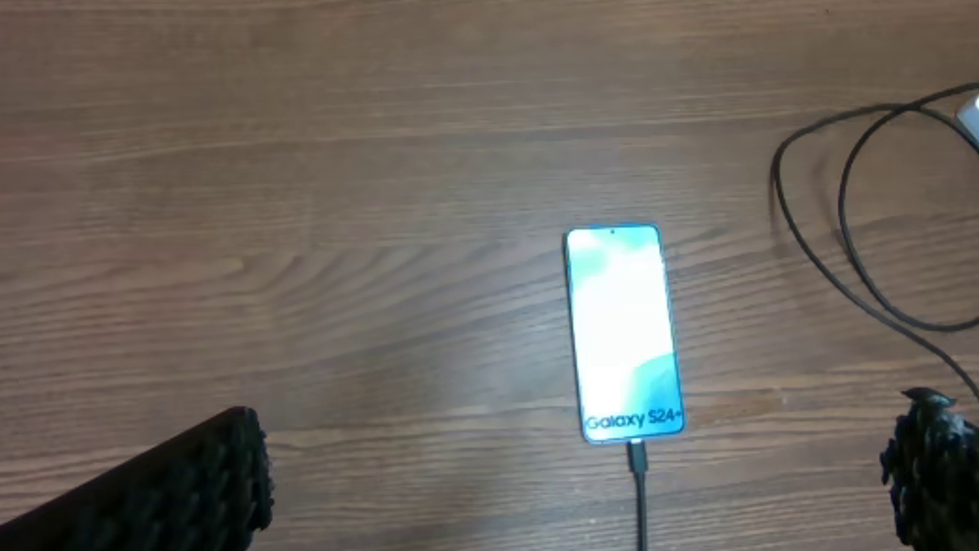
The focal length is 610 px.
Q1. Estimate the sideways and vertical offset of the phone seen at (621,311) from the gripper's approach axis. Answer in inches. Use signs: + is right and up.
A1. +1.7, -7.4

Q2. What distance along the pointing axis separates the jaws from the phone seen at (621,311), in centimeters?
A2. 31.4

